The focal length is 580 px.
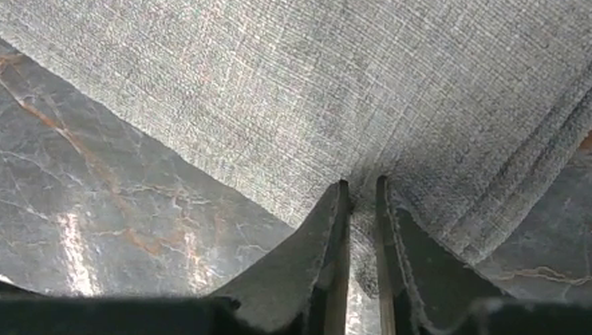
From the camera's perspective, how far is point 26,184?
0.221 metres

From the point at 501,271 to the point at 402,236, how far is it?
5.9 cm

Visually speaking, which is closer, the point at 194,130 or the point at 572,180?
the point at 572,180

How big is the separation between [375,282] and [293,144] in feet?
0.159

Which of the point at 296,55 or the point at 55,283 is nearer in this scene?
the point at 296,55

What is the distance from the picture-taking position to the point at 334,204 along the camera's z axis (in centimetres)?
12.5

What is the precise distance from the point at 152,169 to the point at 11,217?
79mm

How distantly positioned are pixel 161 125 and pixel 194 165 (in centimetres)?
1.5

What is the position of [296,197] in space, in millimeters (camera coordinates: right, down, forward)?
(1, 8, 161)

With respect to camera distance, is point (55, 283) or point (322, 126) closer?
point (322, 126)

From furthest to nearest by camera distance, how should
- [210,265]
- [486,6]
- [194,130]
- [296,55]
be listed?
[210,265] > [194,130] > [296,55] > [486,6]

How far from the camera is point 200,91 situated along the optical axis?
15.9 centimetres

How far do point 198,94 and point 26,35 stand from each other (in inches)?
2.37

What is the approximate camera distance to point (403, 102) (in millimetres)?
135

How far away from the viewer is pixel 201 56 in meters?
0.154

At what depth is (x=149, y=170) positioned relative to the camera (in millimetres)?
190

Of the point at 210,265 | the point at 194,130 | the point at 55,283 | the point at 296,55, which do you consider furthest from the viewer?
the point at 55,283

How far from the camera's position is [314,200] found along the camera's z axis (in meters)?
0.159

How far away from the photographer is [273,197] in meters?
0.166

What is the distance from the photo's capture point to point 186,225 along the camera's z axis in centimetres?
19.4

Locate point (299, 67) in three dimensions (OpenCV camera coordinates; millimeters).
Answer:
(1, -25, 143)

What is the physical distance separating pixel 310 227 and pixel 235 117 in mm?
56

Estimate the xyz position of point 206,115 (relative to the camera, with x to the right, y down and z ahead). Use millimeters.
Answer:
(-24, -14, 162)
